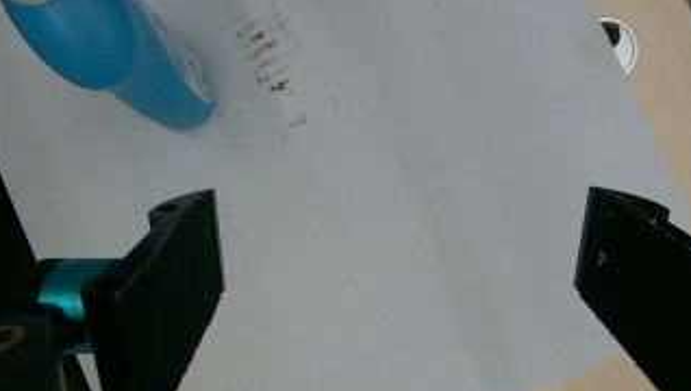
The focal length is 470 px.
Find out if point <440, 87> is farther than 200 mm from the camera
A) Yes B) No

A

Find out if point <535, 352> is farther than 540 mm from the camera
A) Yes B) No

B

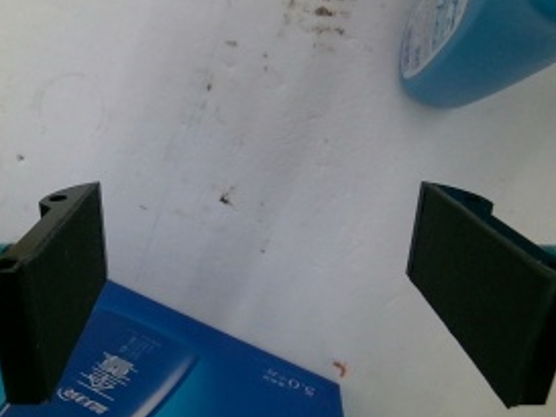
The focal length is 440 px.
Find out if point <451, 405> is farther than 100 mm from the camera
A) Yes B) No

A

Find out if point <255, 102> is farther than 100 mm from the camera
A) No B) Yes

B

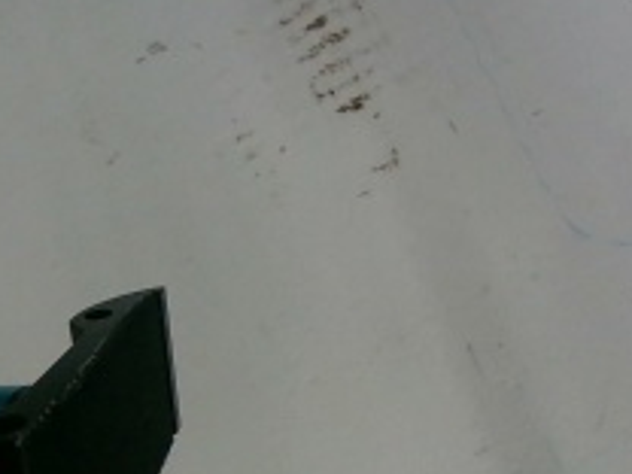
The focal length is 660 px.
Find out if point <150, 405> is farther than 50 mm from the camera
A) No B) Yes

B

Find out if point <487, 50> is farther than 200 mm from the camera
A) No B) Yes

B

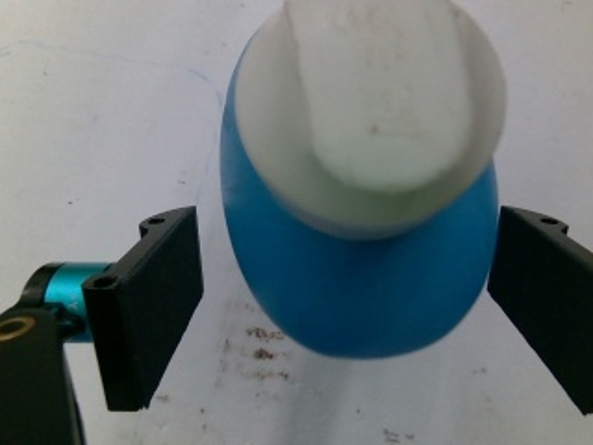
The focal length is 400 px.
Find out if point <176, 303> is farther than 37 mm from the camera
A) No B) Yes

B

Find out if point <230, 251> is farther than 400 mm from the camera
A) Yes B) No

B

